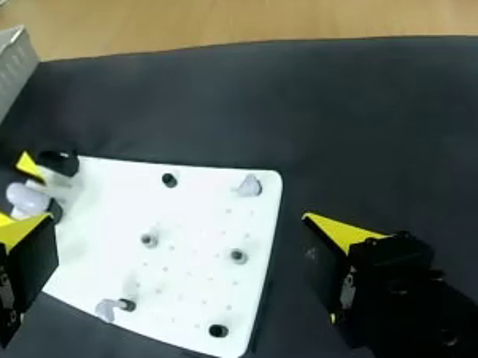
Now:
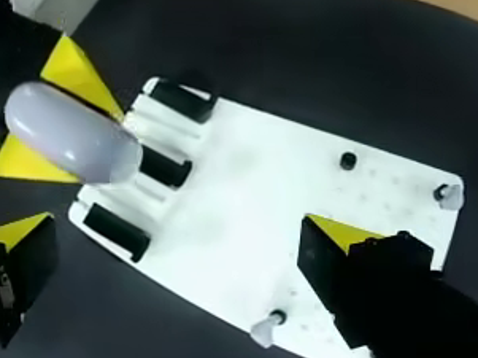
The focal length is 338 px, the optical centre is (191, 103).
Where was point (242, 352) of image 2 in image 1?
[113, 342]
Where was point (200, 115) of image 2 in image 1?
[68, 170]
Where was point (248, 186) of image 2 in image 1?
[102, 214]
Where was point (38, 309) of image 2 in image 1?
out of view
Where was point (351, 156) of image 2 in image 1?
[169, 176]
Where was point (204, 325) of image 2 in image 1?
[84, 323]
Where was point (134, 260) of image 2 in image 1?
hidden
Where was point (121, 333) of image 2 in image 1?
[32, 340]
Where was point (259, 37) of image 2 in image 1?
[116, 107]
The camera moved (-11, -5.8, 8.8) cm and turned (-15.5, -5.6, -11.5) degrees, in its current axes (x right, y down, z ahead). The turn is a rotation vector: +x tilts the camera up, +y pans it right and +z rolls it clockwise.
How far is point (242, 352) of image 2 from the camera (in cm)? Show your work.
In image 1: (113, 342)
Lens distortion: too large to triangulate
Depth by eye ≈ 18.9 cm
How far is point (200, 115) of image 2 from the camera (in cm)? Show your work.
In image 1: (68, 170)
Lens distortion: too large to triangulate
Depth by eye ≈ 27.5 cm
